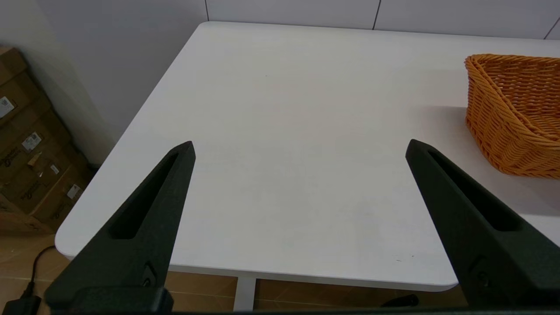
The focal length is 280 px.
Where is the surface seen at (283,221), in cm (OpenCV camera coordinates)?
(-0.1, 6.5, 30.7)

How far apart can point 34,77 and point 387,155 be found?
1.104m

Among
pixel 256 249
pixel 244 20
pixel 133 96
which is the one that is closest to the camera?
pixel 256 249

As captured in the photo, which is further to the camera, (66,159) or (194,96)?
(66,159)

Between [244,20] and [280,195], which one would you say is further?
[244,20]

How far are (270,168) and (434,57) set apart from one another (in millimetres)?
461

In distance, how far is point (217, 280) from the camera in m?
0.974

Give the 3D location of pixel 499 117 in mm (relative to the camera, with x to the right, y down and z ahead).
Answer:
(257, -53, 334)

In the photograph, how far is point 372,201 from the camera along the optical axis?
0.331 m

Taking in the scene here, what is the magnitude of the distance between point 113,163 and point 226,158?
14.0cm

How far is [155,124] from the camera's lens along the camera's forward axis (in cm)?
40.6

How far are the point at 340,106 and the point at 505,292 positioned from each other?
406 millimetres

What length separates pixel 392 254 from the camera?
286 millimetres

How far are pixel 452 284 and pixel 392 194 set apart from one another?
11.0 cm

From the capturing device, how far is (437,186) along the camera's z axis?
0.333ft

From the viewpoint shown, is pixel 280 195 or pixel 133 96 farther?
pixel 133 96

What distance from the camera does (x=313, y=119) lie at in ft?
1.407

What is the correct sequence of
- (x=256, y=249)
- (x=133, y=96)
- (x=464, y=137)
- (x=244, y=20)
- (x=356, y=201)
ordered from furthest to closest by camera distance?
(x=133, y=96), (x=244, y=20), (x=464, y=137), (x=356, y=201), (x=256, y=249)

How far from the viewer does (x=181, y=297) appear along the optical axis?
0.928m

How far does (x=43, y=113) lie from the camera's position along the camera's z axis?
3.168 ft

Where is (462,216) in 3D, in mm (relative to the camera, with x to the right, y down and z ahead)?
(55, 17, 87)

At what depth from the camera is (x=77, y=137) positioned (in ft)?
3.527

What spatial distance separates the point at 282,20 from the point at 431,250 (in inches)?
23.17
